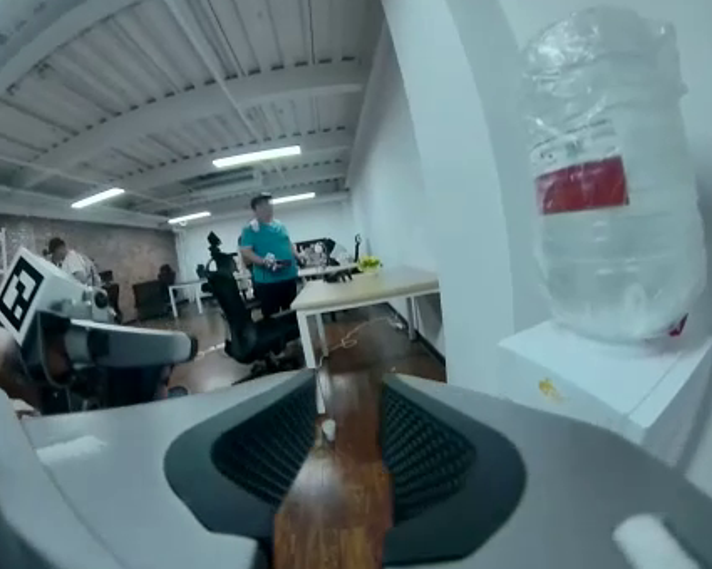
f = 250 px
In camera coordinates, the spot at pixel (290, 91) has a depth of 83.1 in.
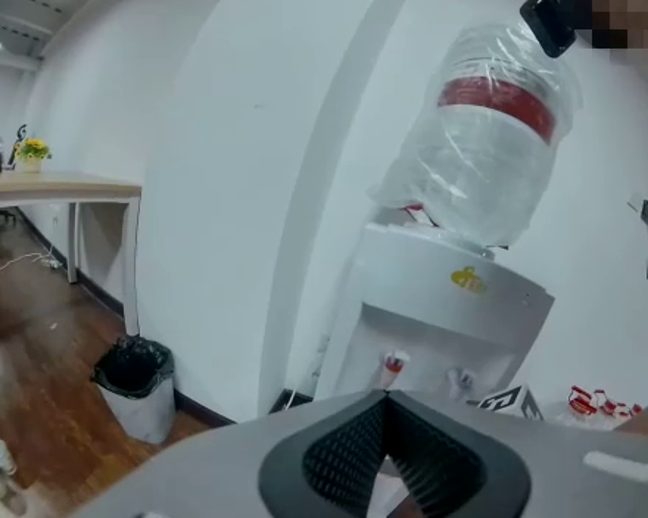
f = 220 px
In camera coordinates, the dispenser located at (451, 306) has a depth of 9.6 in.
